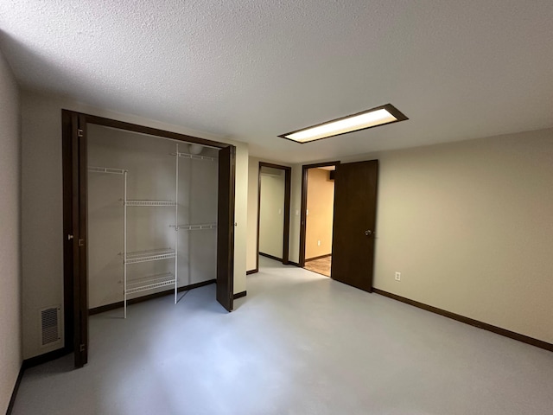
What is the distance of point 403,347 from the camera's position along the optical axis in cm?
224

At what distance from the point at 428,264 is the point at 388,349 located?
4.70 ft

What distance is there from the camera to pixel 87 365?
1869mm

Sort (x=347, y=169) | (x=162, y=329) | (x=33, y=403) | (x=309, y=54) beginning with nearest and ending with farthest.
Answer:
(x=309, y=54) → (x=33, y=403) → (x=162, y=329) → (x=347, y=169)

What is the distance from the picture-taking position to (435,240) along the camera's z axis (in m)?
3.01

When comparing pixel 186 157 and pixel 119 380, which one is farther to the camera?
pixel 186 157

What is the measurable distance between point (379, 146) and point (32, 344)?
422 centimetres

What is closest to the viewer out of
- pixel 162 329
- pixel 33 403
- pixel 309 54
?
pixel 309 54

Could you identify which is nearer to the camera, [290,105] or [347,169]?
[290,105]

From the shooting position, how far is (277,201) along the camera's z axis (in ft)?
17.6

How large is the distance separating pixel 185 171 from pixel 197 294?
182 cm

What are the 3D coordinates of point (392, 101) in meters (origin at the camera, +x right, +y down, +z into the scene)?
(0.90, -0.82, 1.77)

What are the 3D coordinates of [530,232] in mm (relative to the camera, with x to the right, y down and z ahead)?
(2663, 259, 2383)

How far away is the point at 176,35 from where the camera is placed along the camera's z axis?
3.67 feet

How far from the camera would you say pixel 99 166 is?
265 centimetres

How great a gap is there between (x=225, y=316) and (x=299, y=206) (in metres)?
2.71

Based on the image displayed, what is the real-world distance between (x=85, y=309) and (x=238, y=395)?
55.3 inches

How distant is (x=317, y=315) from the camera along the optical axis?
2.84m

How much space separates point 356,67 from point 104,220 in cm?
304

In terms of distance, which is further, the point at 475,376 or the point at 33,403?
the point at 475,376

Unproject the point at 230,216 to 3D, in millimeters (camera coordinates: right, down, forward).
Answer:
(-569, 112, 2793)

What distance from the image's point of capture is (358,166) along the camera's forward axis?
3775mm

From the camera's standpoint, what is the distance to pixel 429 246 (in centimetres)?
306
